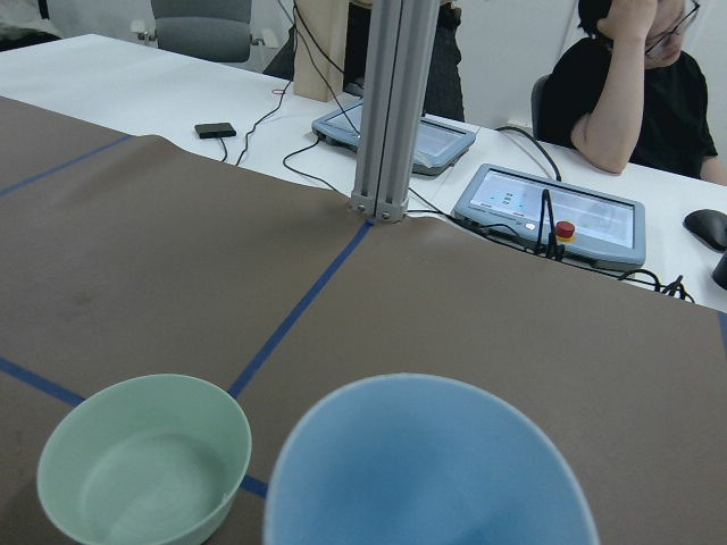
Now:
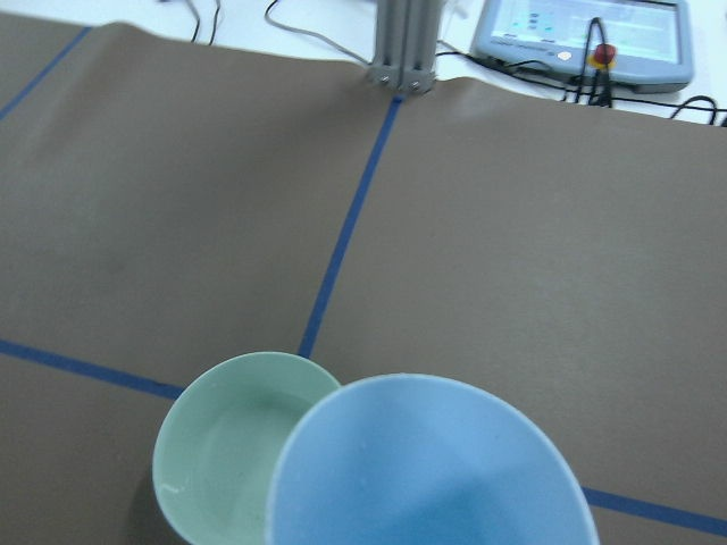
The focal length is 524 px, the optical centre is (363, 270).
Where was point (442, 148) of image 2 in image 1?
[400, 263]
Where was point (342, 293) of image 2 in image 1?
[276, 358]
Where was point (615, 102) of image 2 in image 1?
[570, 269]
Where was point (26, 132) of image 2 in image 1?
[48, 195]
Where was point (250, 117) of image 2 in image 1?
[241, 216]
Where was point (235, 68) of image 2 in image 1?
[241, 181]
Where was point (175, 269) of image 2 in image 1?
[132, 314]
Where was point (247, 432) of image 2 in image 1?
[145, 455]
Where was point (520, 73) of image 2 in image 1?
[492, 236]
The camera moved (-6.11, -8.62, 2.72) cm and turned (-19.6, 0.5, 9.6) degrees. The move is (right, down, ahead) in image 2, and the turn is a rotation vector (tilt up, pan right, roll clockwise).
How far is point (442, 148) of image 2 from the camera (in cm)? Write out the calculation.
Same point in image 1: (400, 263)
Lens distortion: small
Without the rotation = (400, 263) rotated by (19.6, -0.5, -9.6) degrees = (380, 70)
Shift in y = 70 - 148 = -78 px
Pixels from centre = 70 - 270 = -200 px
Depth = (focal length * move down - pixels from centre * move ahead) / shift = (524 * (-8.62) - (-200) * 2.72) / (-78) = (-4516.88 - (-544)) / (-78) = -3972.88 / (-78) = 50.9 cm
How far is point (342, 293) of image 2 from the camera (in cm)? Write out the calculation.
Same point in image 1: (276, 358)
Lens distortion: small
Without the rotation = (276, 358) rotated by (19.6, -0.5, -9.6) degrees = (272, 192)
Shift in y = 192 - 293 = -101 px
Pixels from centre = 192 - 270 = -78 px
Depth = (focal length * move down - pixels from centre * move ahead) / shift = (524 * (-8.62) - (-78) * 2.72) / (-101) = (-4516.88 - (-212.16)) / (-101) = -4304.72 / (-101) = 42.6 cm
